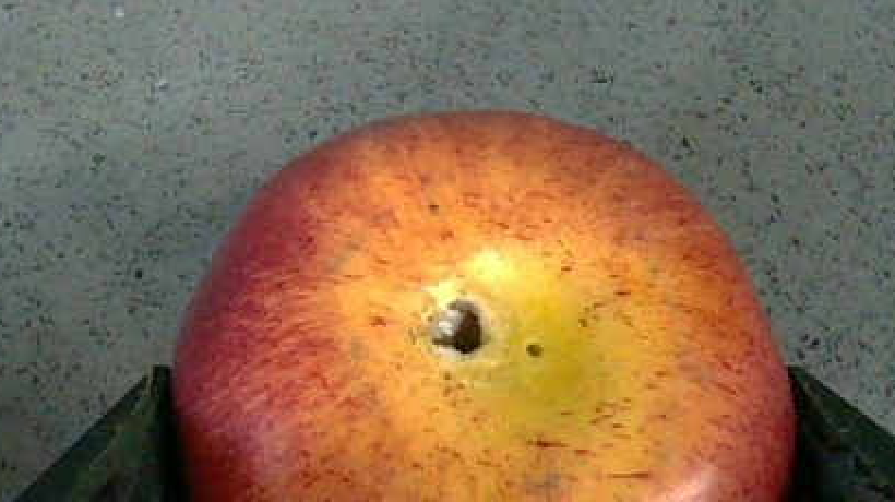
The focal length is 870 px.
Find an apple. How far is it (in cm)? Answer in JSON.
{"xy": [485, 407], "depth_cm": 8.1}
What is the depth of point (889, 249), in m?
0.25
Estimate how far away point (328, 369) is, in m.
0.08
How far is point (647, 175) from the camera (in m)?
0.10
